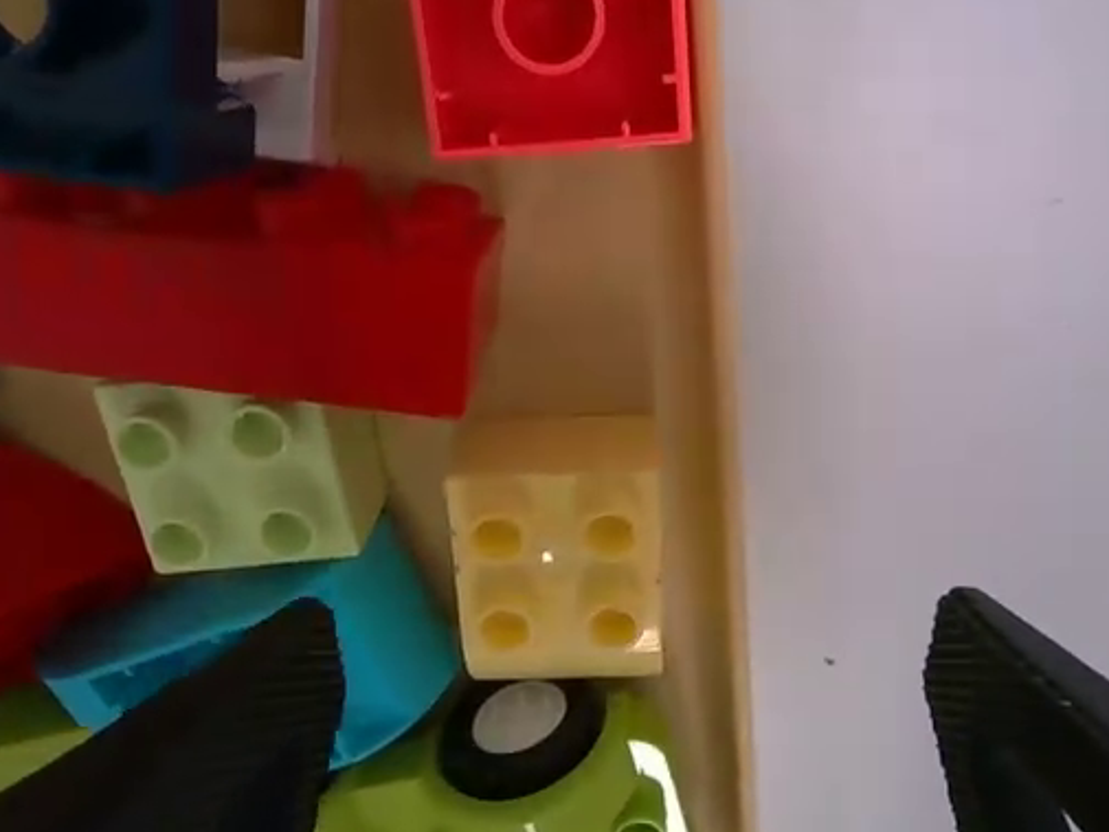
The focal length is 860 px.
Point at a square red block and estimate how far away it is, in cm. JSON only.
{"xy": [550, 5], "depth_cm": 10.1}
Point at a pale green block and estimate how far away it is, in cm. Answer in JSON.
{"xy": [242, 477], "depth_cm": 12.4}
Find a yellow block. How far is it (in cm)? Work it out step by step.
Pixel: (554, 554)
Edges: (551, 418), (556, 677)
Apparent size = √((556 - 551)² + (677 - 418)²) = 259 px
Actual size ≈ 4.2 cm
Distance = focal length × actual size / apparent size = 860 × 4.2 / 259 = 13.9 cm
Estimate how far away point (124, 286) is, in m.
0.103
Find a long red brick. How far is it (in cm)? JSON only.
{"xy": [209, 290], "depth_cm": 10.3}
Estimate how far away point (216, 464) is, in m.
0.123
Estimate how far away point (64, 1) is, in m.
0.074
